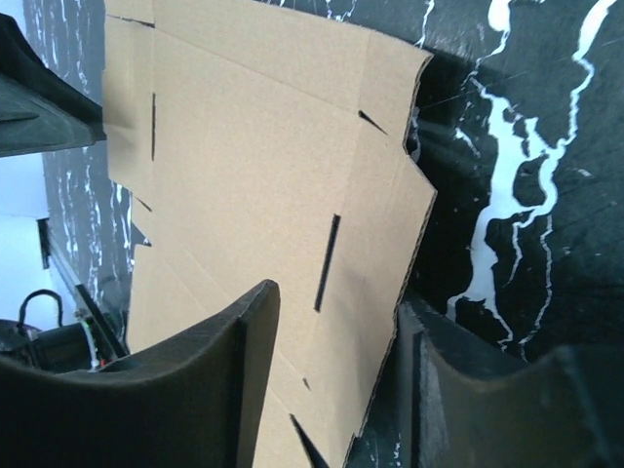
What is the depth value of the spot at <350, 327>?
17.1 cm
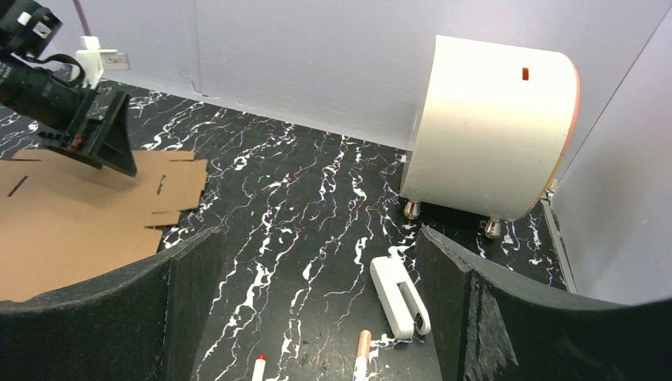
What is the depth value of the spot at <630, 104>?
52.0 cm
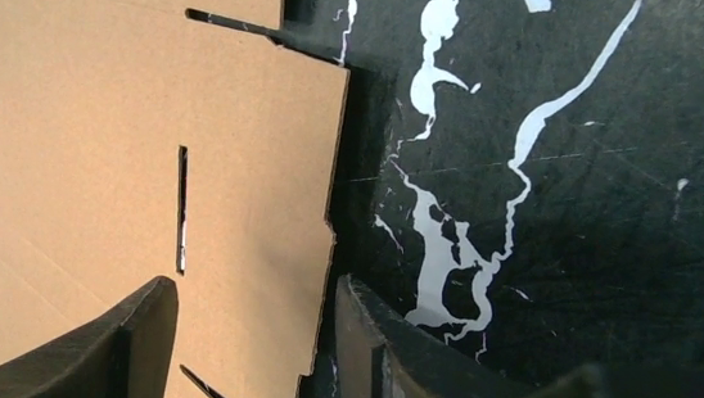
What is the depth value of the spot at <31, 51>?
22.8 cm
